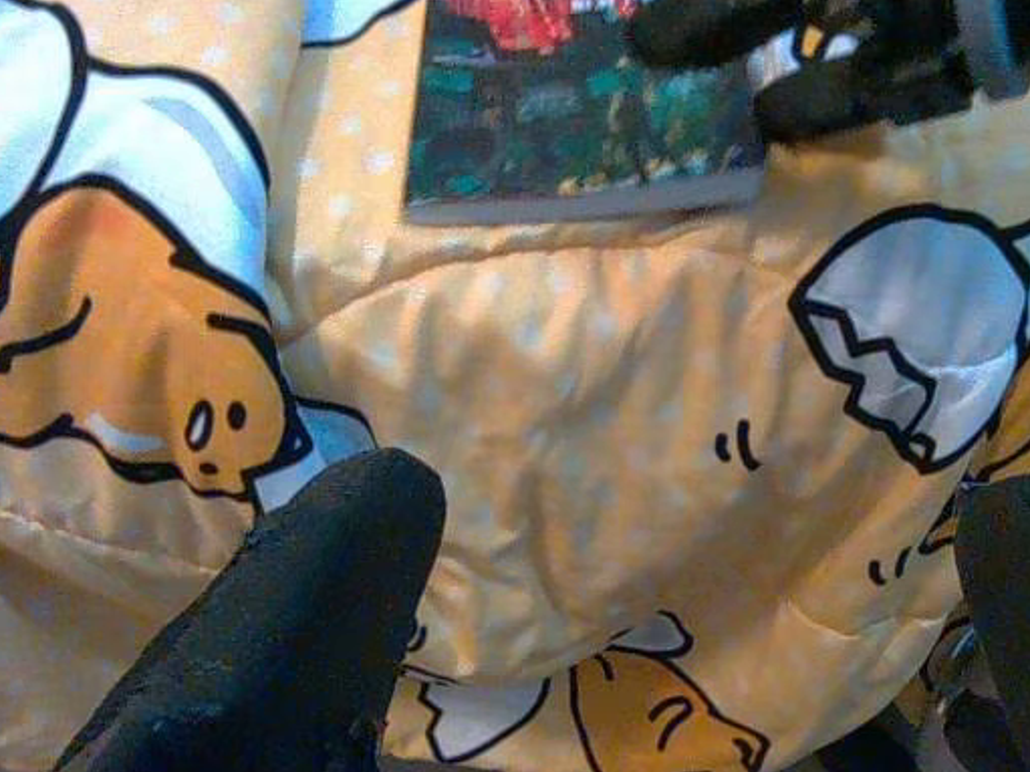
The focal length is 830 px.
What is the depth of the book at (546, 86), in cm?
35.7
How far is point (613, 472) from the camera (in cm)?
37.0
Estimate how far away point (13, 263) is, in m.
0.317
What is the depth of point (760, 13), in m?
0.281
